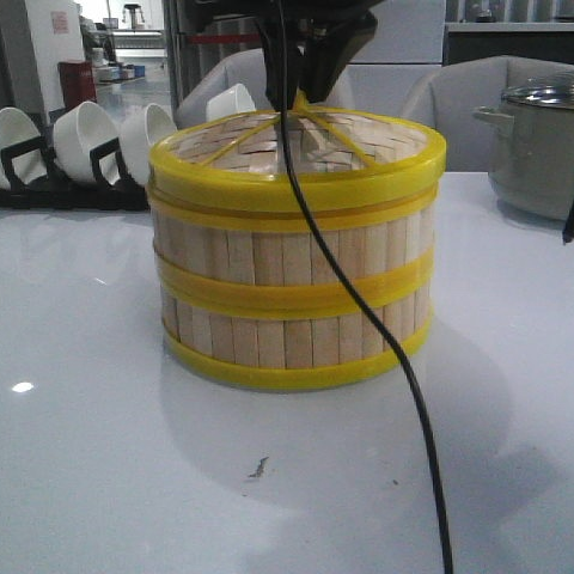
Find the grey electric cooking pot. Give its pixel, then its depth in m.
(551, 132), 0.659 m
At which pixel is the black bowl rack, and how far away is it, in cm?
(36, 181), 84.5 cm
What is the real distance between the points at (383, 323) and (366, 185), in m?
0.101
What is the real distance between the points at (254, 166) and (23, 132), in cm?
62.4
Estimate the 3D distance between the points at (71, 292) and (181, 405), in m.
0.233
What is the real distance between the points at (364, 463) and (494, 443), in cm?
8.2
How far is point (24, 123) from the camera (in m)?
0.822
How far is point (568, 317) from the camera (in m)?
0.507
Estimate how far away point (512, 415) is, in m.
0.382
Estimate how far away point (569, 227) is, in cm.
26.2
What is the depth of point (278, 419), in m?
0.380
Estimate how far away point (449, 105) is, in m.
1.087
